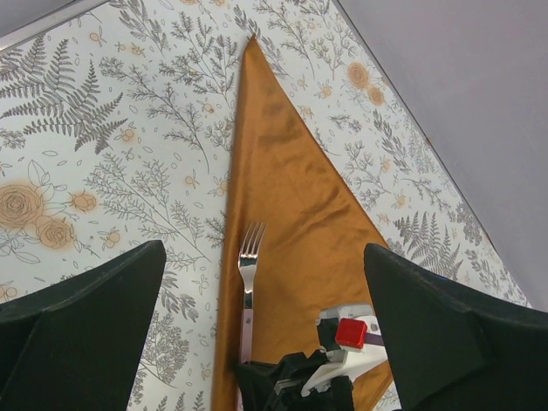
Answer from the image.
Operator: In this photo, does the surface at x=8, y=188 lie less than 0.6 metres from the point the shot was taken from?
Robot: yes
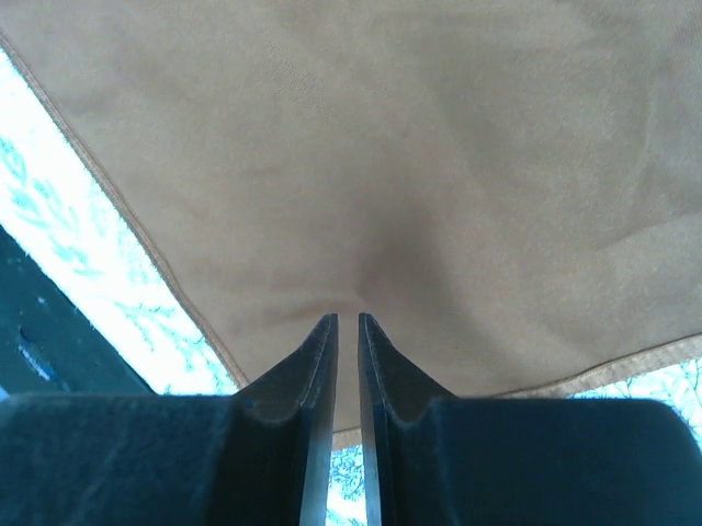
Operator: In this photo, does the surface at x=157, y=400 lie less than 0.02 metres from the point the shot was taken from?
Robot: no
